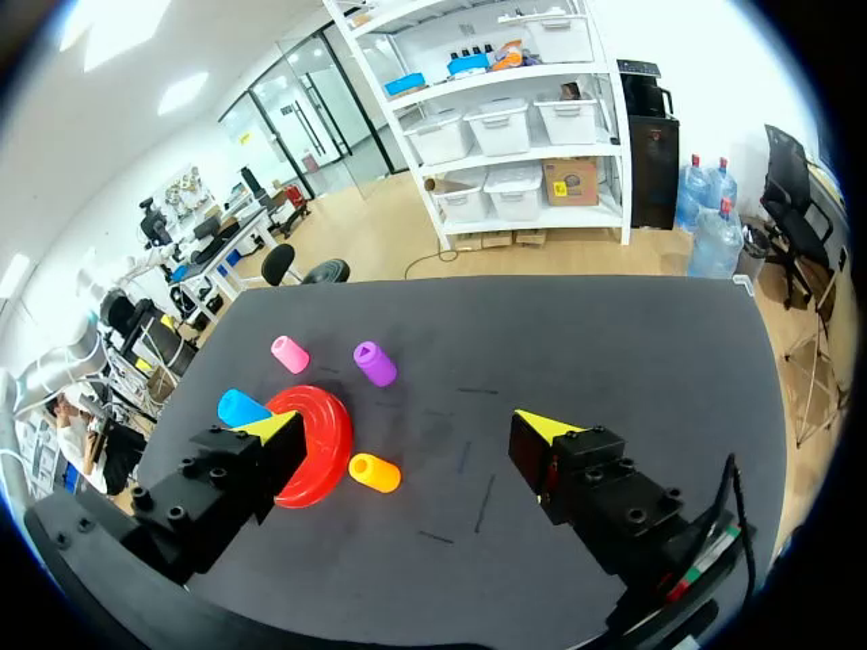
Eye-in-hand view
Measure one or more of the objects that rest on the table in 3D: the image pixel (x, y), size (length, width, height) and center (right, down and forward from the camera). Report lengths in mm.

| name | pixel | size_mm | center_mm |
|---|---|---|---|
| orange plastic cup | [369, 470] | [30, 30, 50] | [-53, 147, 247] |
| purple plastic cup | [370, 358] | [34, 30, 51] | [-69, 51, 339] |

